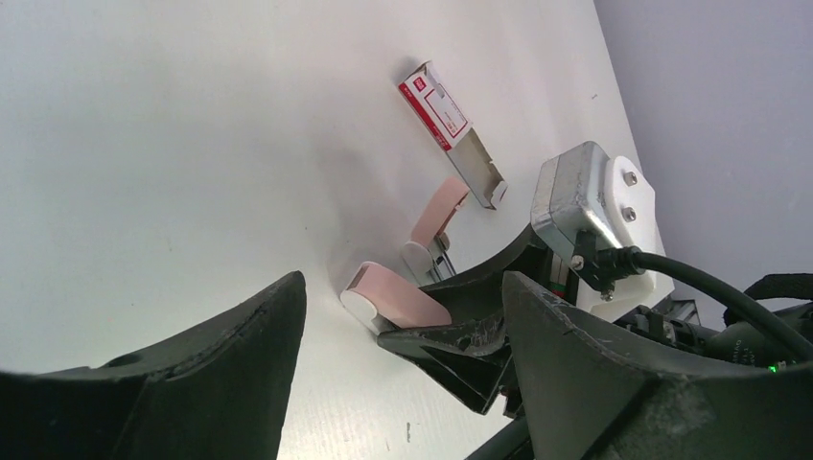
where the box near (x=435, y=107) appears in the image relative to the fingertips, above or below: above
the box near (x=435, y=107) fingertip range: 228mm
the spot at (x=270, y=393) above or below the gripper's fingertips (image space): below
